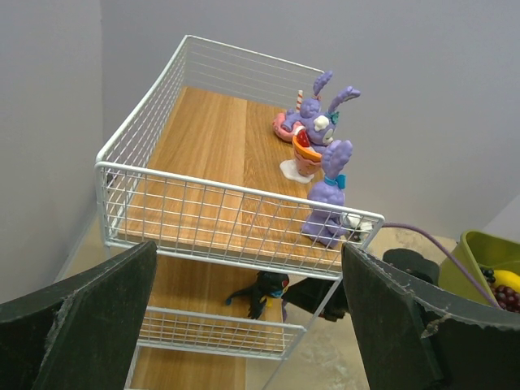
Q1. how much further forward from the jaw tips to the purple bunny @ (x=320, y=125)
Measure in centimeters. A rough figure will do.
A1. ~17 cm

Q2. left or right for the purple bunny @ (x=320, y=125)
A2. right

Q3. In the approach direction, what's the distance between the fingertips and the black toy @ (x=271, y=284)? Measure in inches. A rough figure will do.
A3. ~4 in

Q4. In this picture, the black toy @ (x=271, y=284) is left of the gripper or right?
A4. right

